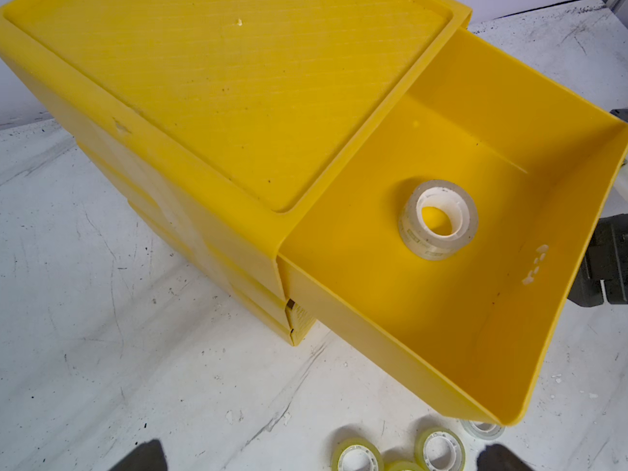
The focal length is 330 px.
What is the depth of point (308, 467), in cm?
30.6
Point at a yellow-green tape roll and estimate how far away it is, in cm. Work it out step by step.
Location: (356, 464)
Opposite edges: (331, 468), (382, 468)
Apparent span = 382 - 331 = 51 px
True span ≈ 4.6 cm
Distance from the camera = focal length * true span / apparent span = 330 * 4.6 / 51 = 29.8 cm
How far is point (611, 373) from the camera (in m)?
0.348
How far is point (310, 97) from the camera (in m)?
0.167
